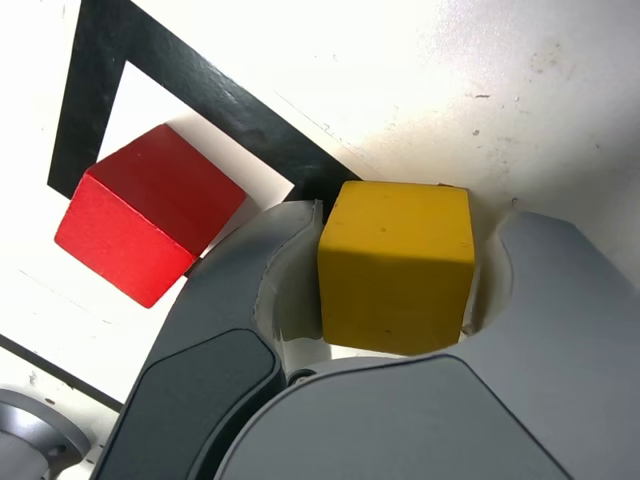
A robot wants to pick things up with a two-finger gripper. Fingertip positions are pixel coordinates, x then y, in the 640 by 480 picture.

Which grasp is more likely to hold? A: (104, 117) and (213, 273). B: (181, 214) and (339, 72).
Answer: A

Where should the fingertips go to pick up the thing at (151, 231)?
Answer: [[100, 144], [234, 256]]

